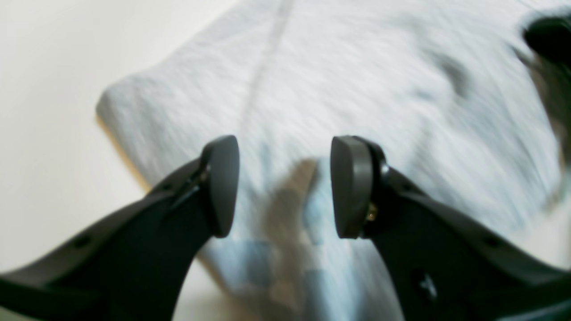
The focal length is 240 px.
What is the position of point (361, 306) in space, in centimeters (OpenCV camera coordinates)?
(4.4, 9.0, 15.2)

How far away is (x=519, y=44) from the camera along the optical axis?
17.3 centimetres

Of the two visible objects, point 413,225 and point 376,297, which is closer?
point 413,225

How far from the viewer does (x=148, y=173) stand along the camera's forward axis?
14.3 centimetres

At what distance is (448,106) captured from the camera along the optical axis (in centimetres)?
16.6

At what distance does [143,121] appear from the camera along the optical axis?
0.471 ft

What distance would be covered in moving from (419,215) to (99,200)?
0.539ft

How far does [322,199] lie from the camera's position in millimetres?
152

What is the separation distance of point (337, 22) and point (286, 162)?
0.345 ft

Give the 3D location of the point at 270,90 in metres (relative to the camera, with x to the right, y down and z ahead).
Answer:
(-0.013, -0.047, 0.155)

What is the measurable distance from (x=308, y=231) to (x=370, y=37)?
0.139 meters

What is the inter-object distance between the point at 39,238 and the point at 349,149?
0.584ft

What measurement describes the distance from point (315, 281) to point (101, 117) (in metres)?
0.162

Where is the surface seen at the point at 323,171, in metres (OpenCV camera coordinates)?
(0.021, 0.006, 0.154)

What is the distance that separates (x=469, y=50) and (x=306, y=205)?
0.519 feet

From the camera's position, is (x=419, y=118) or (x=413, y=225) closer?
(x=413, y=225)

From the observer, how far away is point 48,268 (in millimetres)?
48

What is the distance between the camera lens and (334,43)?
0.166 meters

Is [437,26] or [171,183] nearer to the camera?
[171,183]

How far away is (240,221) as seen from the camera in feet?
0.488

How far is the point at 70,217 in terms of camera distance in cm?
13.8
